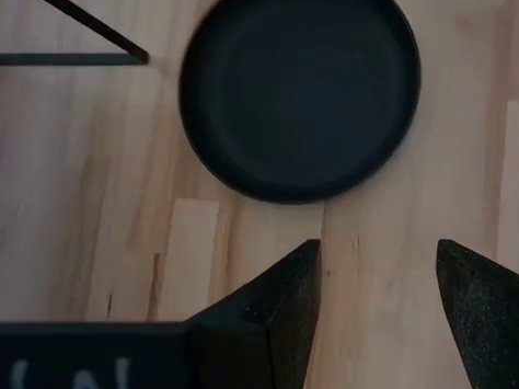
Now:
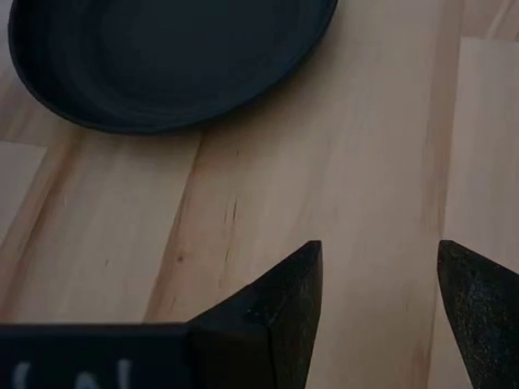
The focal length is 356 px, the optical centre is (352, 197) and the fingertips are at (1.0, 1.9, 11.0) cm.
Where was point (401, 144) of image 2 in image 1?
[465, 192]
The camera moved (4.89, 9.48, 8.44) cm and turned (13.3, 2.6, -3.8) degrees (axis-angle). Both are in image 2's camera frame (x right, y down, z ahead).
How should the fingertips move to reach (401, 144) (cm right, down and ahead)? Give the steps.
Match in image 1: (465, 192)
Lens distortion: small
Without the rotation = (465, 192) rotated by (-13.3, -2.6, 3.8) degrees = (447, 283)
Parallax in y = 283 - 144 = 139 px
Pixels from centre = 283 - 197 = 86 px
Depth = (focal length * move down - pixels from centre * move ahead) / parallax = (356 * 9.48 - 86 * 8.44) / 139 = (3374.88 - 725.84) / 139 = 2649.04 / 139 = 19.1 cm
Right of the camera = (x - centre x) * depth / focal length = (401 - 352) * 19.1 / 356 = 2.6 cm
Down from the camera = (y - centre y) * depth / focal length = (144 - 197) * 19.1 / 356 = -2.8 cm
Offset = (right, down, depth) - fingertips = (2.6, -2.8, 19.1) - (1.0, 1.9, 11.0) = (1.6, -4.7, 8.1) cm
Would the fingertips close on that exact spot? no
